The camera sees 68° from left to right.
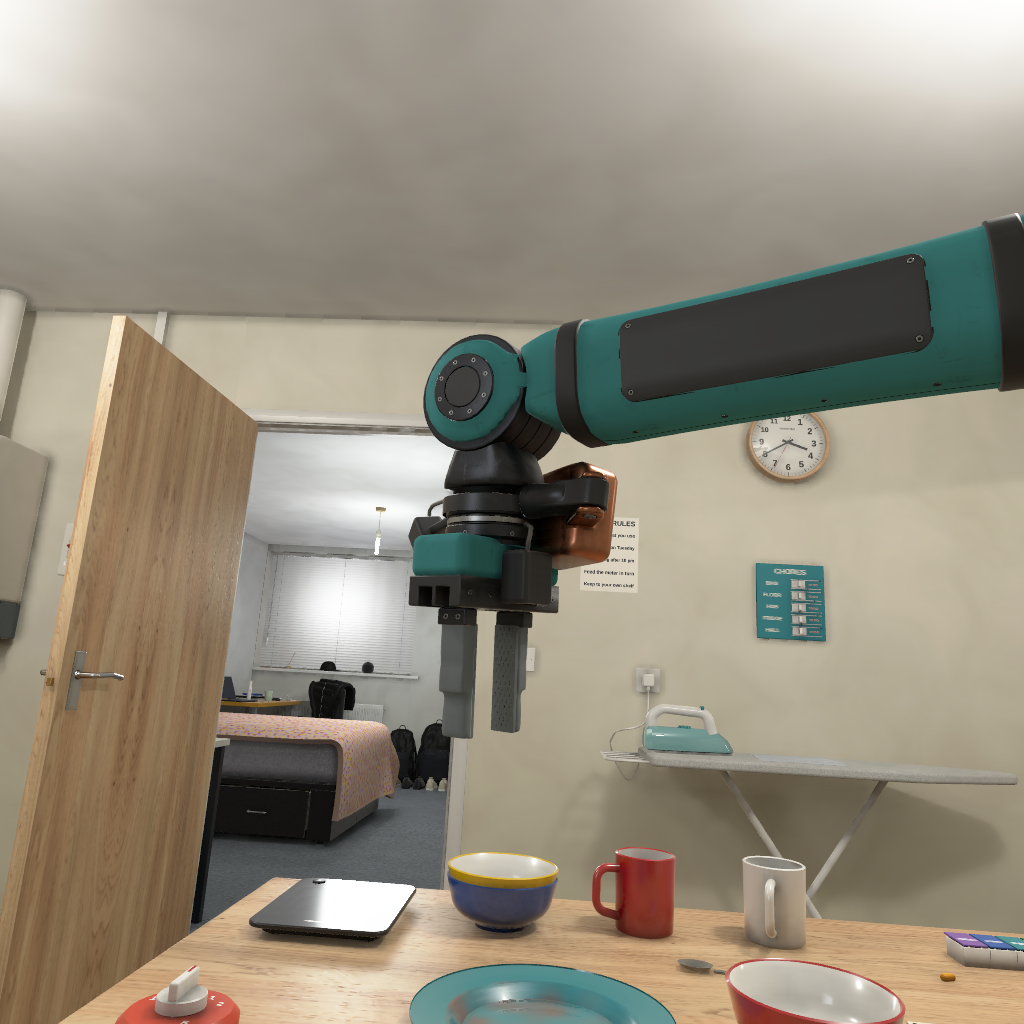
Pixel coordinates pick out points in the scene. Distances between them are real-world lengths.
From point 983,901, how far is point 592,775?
132.4 centimetres

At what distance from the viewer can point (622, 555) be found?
9.212ft

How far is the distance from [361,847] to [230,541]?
2845 mm

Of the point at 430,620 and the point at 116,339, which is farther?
the point at 430,620

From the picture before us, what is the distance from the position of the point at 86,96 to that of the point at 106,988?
95.67 inches

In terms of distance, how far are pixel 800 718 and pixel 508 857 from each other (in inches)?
73.95

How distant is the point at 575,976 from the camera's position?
2.568ft

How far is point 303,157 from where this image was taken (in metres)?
2.135

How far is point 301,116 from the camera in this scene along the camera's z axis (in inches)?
77.86

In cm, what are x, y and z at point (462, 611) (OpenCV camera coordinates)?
(-3.3, 6.6, 50.1)

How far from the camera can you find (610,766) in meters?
2.645

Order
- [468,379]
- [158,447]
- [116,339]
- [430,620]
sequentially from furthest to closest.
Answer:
[430,620] > [158,447] > [116,339] > [468,379]

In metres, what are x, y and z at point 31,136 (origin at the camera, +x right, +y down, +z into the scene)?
(-1.337, -1.045, 2.113)

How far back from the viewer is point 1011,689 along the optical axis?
2630 millimetres

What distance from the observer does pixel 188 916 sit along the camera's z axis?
2600 mm

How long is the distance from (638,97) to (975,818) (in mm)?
2486

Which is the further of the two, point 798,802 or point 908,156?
point 798,802

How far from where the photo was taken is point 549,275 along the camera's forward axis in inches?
105.24

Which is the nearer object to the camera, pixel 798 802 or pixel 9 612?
pixel 798 802

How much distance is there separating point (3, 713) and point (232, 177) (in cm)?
210.3

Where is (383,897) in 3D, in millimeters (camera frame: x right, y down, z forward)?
(-174, 521, 1026)

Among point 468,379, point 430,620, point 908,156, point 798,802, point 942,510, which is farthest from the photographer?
point 430,620

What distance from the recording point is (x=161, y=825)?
2.411m
